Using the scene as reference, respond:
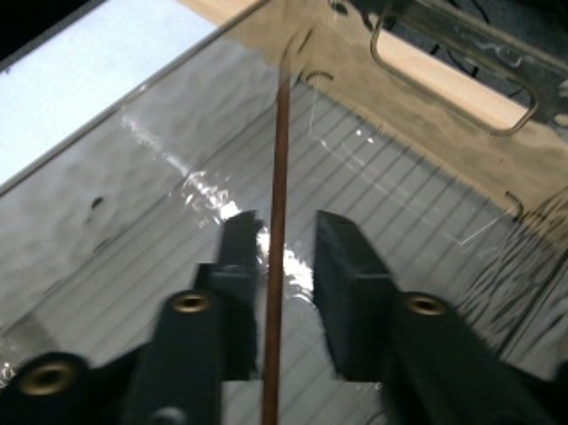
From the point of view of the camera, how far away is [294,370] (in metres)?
0.176

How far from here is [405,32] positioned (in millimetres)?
202

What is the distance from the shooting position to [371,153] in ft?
0.749

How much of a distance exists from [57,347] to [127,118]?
115 millimetres

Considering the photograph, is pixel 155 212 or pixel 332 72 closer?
pixel 155 212

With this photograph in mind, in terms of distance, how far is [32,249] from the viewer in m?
0.159

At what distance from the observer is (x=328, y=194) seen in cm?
21.6

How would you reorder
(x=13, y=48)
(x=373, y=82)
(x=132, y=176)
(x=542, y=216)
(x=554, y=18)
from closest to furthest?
(x=132, y=176), (x=542, y=216), (x=373, y=82), (x=13, y=48), (x=554, y=18)

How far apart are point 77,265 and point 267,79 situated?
0.145 m

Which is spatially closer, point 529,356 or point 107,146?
point 107,146

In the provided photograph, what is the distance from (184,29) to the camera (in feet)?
0.884

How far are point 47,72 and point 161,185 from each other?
13.3cm

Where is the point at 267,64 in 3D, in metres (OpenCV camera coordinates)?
(-0.009, -0.081, 0.211)

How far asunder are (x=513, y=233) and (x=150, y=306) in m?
0.188

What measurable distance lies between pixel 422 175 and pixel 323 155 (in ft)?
0.184

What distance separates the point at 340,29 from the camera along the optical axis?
0.726 feet

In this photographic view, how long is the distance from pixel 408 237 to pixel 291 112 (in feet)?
0.330

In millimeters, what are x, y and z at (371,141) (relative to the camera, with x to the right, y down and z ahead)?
(50, -42, 232)

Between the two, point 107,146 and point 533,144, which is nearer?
point 107,146

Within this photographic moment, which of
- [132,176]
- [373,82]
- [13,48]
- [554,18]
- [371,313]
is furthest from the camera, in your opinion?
[554,18]

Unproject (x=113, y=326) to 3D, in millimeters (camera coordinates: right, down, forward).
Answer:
(-83, 56, 181)

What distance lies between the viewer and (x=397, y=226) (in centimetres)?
20.9

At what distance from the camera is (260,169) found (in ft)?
0.723
